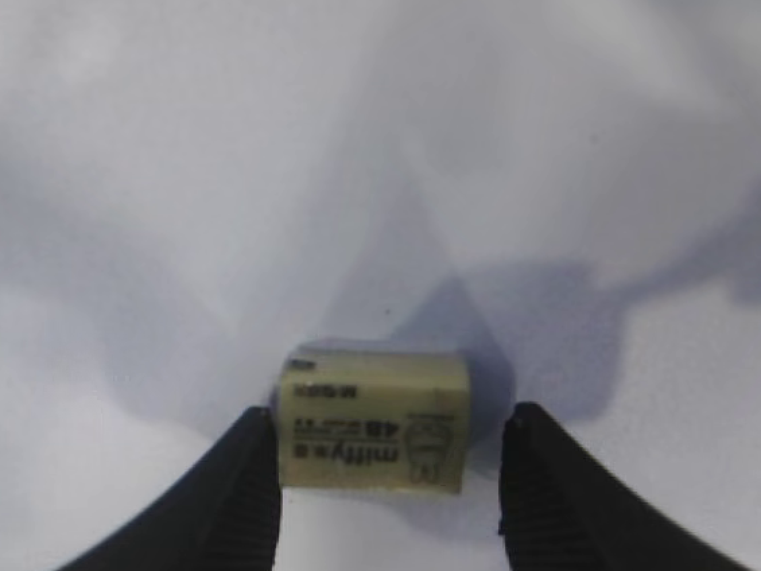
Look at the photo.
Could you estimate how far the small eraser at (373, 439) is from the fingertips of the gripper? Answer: Something like 10 mm.
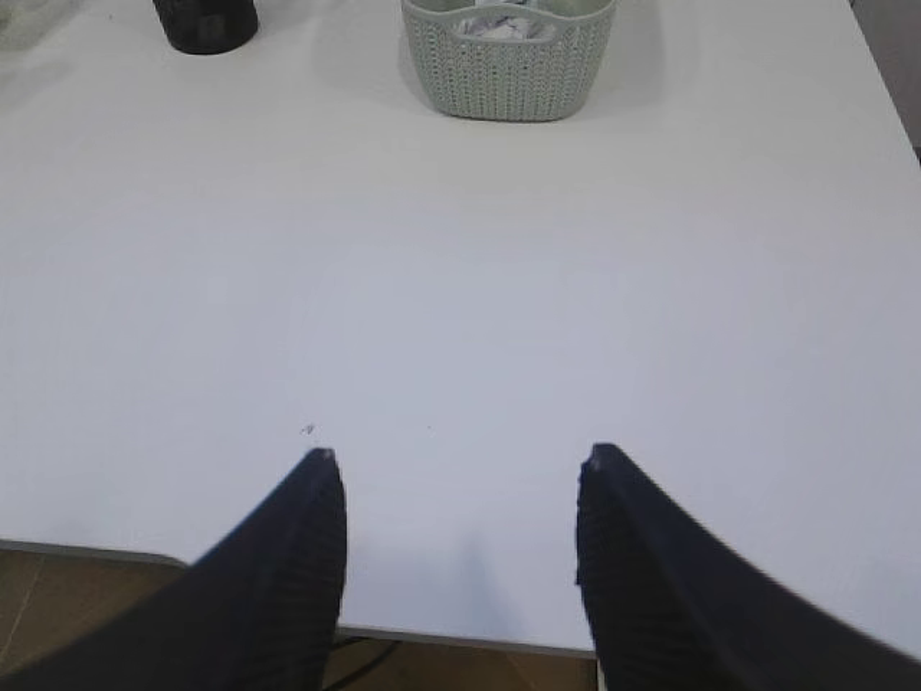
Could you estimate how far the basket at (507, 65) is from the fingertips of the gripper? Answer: Something like 417 mm.
